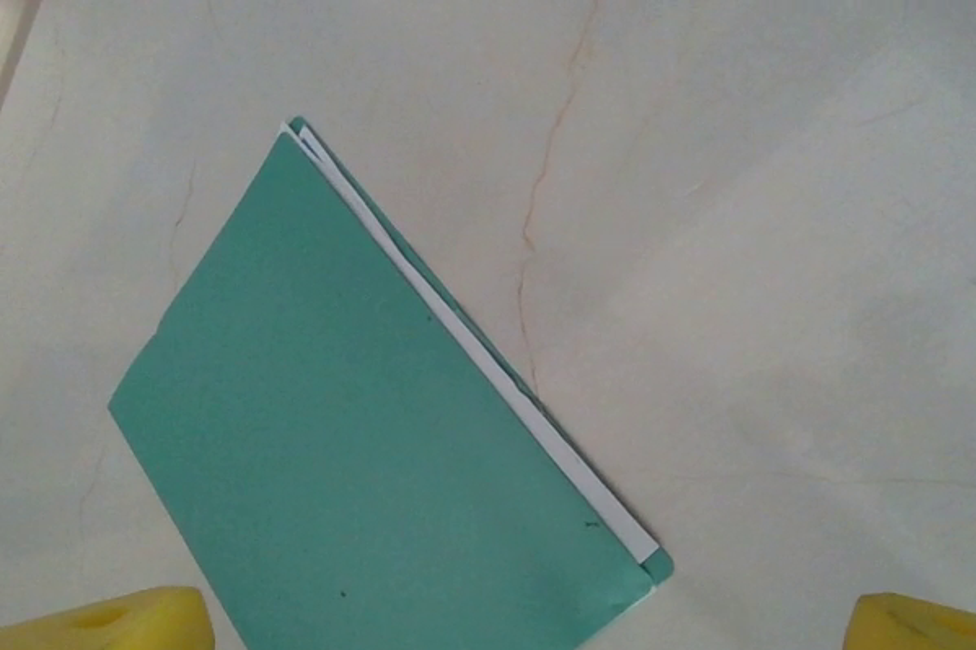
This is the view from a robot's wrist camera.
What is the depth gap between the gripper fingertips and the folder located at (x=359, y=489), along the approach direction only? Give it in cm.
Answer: 21.4
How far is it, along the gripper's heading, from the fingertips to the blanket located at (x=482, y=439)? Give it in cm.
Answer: Can't see any blanket.
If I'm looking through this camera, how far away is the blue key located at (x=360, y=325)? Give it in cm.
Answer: No blue key in this image.
